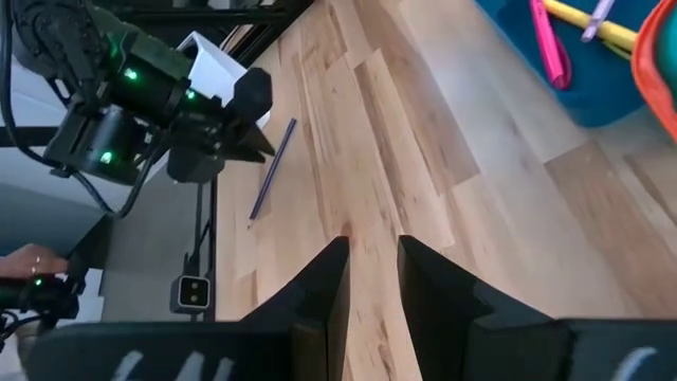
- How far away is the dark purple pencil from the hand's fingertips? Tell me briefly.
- The separation between the fingertips and the dark purple pencil measures 43.7 cm.
